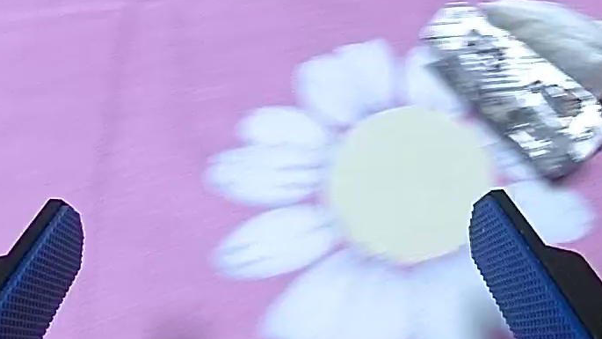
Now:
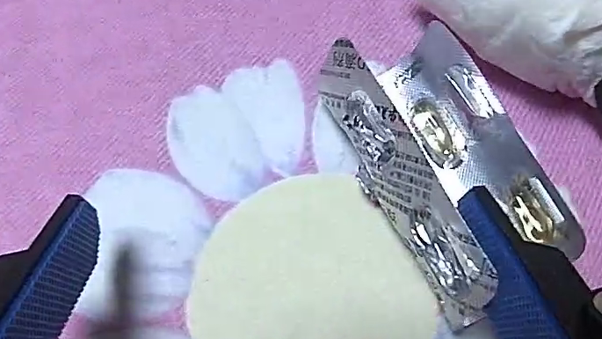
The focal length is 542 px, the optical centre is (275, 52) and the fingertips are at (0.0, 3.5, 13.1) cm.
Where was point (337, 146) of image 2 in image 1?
[426, 89]
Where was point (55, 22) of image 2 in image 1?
[204, 14]
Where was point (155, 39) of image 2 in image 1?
[291, 25]
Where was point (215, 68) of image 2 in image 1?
[336, 42]
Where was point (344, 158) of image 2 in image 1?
[436, 95]
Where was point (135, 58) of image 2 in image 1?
[278, 37]
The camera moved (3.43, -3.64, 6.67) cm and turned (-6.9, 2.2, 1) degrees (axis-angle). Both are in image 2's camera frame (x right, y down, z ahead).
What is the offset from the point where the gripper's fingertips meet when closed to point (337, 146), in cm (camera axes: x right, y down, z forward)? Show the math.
Match in image 1: (426, 89)
Lens distortion: small
With the camera's turn undone = (426, 89) rotated by (6.9, -2.2, -1) degrees = (404, 21)
Parallax in y = 21 - 146 = -125 px
Pixels from centre = 21 - 52 = -31 px
Depth = (focal length * move down - pixels from centre * move ahead) / parallax = (542 * (-3.64) - (-31) * 6.67) / (-125) = (-1972.88 - (-206.77)) / (-125) = -1766.11 / (-125) = 14.1 cm
Right of the camera = (x - centre x) * depth / focal length = (337 - 275) * 14.1 / 542 = 1.6 cm
Down from the camera = (y - centre y) * depth / focal length = (146 - 52) * 14.1 / 542 = 2.4 cm
Offset = (right, down, depth) - fingertips = (1.6, 2.4, 14.1) - (0.0, 3.5, 13.1) = (1.6, -1.1, 1.0) cm
Would the fingertips close on that exact spot? maybe
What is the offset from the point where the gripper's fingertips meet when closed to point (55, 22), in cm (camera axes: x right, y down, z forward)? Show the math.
Match in image 1: (204, 14)
Lens distortion: too large to triangulate
Estimated depth ~ 18.2 cm
Right of the camera ~ -7.8 cm
Down from the camera ~ -1.1 cm
Offset = (right, down, depth) - fingertips = (-7.8, -1.1, 18.2) - (0.0, 3.5, 13.1) = (-7.8, -4.6, 5.1) cm
Would the fingertips close on that exact spot? no
